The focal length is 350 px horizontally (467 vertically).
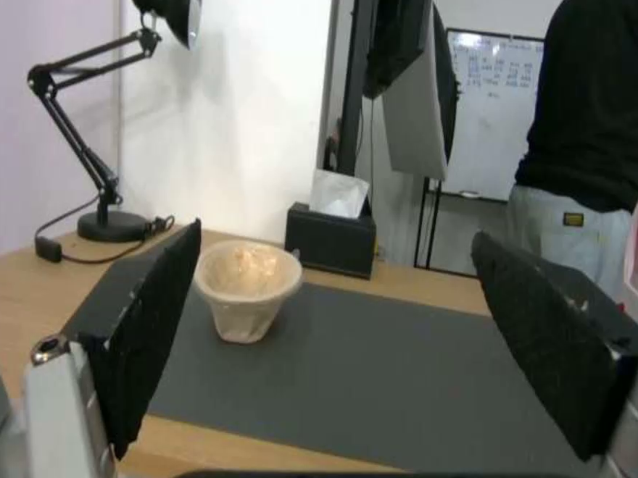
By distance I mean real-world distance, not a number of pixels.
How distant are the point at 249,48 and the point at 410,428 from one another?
77.2 centimetres

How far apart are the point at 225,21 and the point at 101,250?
20.04 inches

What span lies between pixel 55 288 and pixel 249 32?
24.21 inches

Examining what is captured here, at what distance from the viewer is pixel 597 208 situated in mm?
1059

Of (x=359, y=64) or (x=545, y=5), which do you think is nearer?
(x=359, y=64)

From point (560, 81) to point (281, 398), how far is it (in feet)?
3.942

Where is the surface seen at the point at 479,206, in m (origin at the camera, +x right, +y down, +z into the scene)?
(1.280, -0.194, 2.855)

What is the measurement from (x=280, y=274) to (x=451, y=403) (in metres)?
0.278

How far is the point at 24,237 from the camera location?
96.4cm

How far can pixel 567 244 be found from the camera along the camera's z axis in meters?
1.092

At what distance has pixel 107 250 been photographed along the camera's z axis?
68.5 cm

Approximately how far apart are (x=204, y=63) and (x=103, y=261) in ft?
1.516

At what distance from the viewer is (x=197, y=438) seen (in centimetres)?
31.9

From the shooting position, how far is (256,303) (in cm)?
41.5

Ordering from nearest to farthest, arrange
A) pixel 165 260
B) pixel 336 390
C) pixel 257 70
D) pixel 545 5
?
pixel 165 260 < pixel 336 390 < pixel 257 70 < pixel 545 5

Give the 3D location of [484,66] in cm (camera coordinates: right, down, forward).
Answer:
(120.8, -94.6, 261.0)

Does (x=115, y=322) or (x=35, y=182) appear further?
(x=35, y=182)

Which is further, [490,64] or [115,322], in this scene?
[490,64]

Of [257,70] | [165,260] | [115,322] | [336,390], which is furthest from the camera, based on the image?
[257,70]

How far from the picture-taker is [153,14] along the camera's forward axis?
0.728m

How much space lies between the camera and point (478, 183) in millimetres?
2731

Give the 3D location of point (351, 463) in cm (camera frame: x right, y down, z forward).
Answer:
(2.9, 15.6, 32.2)

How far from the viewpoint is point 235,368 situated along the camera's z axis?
418 mm
